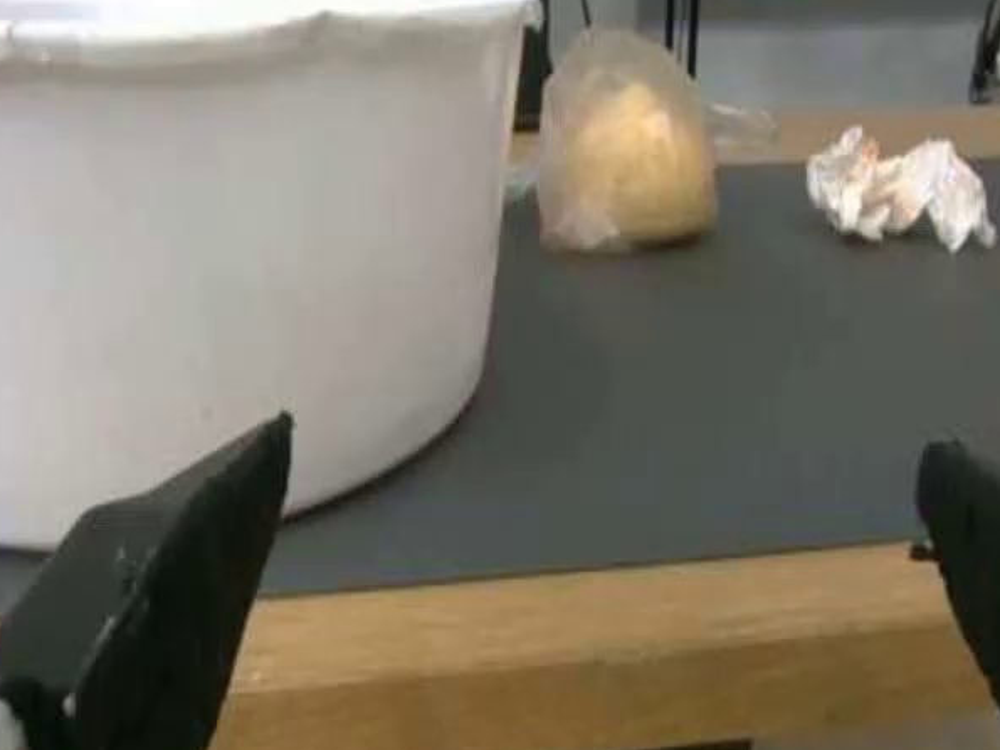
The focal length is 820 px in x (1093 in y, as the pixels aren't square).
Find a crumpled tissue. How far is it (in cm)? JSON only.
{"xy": [901, 187], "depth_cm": 42.1}
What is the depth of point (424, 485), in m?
0.232
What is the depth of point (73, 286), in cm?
16.9
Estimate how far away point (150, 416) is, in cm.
18.6
